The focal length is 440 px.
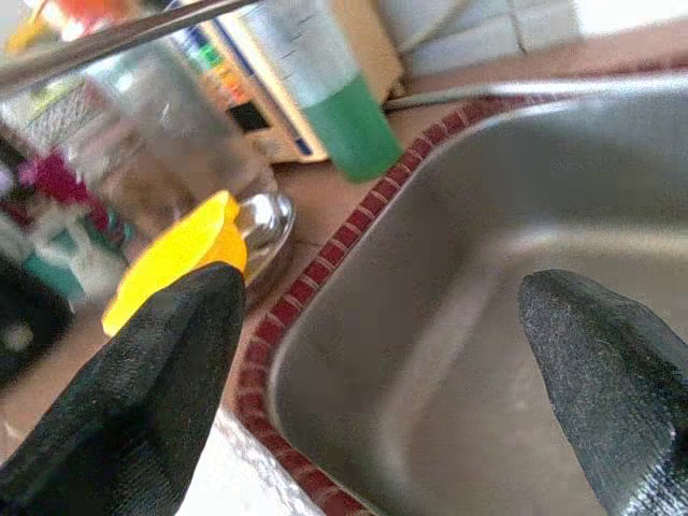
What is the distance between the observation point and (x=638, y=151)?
0.31m

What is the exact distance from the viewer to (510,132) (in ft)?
1.19

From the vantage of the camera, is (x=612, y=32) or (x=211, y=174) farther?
(x=211, y=174)

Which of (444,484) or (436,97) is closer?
(444,484)

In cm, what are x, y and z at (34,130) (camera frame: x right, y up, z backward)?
(-32.3, 12.5, -44.4)

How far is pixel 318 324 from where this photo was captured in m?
0.33

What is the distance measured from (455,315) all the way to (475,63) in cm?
25.7

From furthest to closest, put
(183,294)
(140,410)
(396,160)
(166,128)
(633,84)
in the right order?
(166,128) → (396,160) → (633,84) → (183,294) → (140,410)

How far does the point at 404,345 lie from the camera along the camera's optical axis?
388mm

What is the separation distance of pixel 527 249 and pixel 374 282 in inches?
6.59

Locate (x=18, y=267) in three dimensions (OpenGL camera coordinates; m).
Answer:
(-0.362, -0.018, -0.473)

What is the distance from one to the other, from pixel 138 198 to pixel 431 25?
0.36m

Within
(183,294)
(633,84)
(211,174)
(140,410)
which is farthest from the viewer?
(211,174)

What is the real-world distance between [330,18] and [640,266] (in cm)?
32.2

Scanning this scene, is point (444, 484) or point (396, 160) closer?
point (444, 484)

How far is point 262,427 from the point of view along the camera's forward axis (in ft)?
0.82

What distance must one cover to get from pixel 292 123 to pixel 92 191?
0.811 ft

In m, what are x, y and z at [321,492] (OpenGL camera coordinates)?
(-0.009, -0.100, -0.176)

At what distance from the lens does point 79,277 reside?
483 millimetres

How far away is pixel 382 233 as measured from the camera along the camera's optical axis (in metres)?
0.36

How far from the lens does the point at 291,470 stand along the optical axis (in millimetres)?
186

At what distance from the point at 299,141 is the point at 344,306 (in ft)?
0.57

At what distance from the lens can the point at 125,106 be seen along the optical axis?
42.5 centimetres
